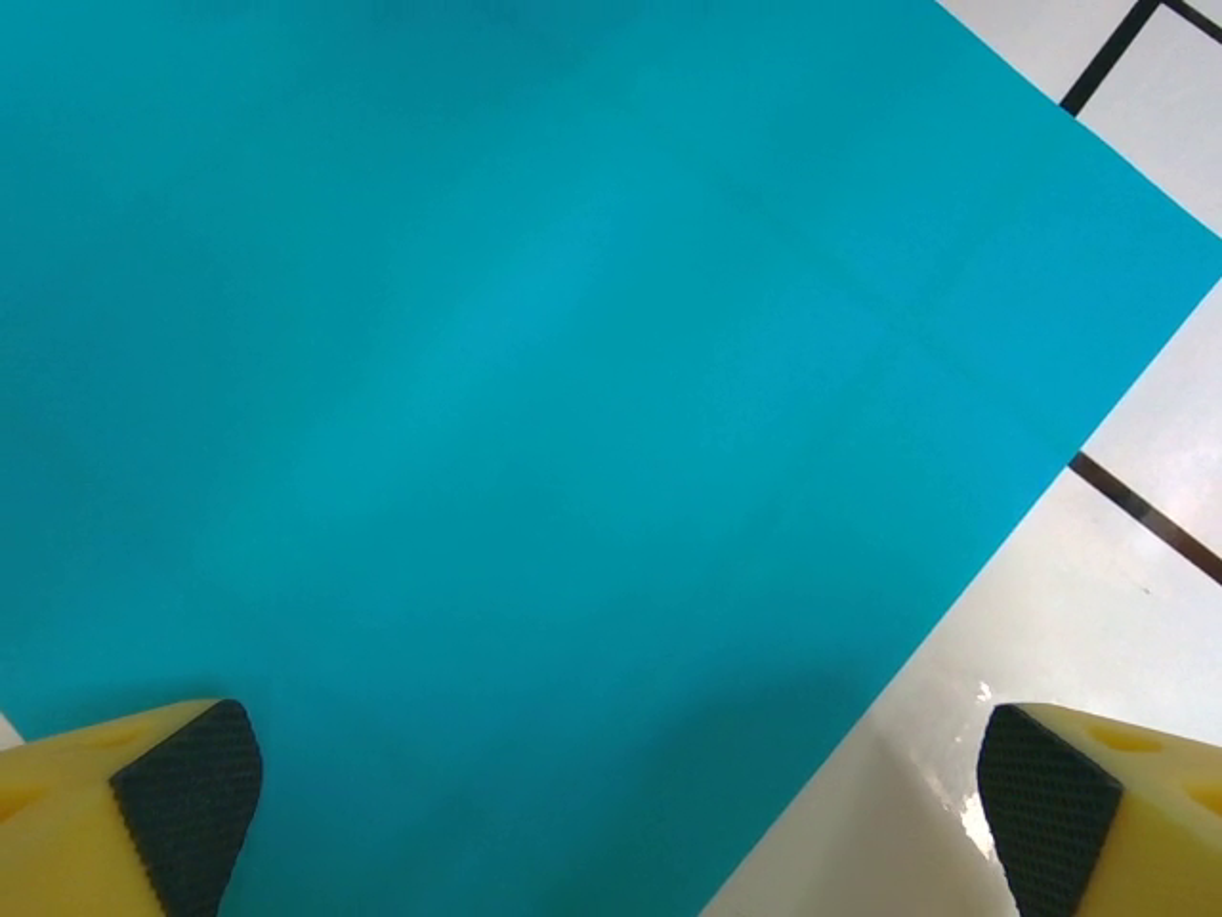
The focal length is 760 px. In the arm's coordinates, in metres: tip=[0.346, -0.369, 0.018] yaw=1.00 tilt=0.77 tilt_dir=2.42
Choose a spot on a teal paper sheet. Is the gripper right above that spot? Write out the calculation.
Teal paper sheet: at (527, 396)
Going straight down, the gripper lands at: (610, 735)
Gap right in the image: about -0.012 m
Gap up in the image: about 0.047 m
Image right, in the arm's axes = (cos(yaw), sin(yaw)) = (cos(1.00), sin(1.00)) = (0.540, 0.841)
Image up, in the arm's axes = (-sin(yaw), cos(yaw)) = (-0.841, 0.540)
Move = gap right * image right + gap up * image up = -0.012 * (0.540, 0.841) + 0.047 * (-0.841, 0.540) = (-0.046, 0.015) m
Target = tip + move = (0.346, -0.369) + (-0.046, 0.015) = (0.300, -0.354) m
Length of the move = sqrt((-0.046)^2 + 0.015^2) = 0.048 m
Lined up (within 0.02 m)? 0.048 >= 0.02, so no
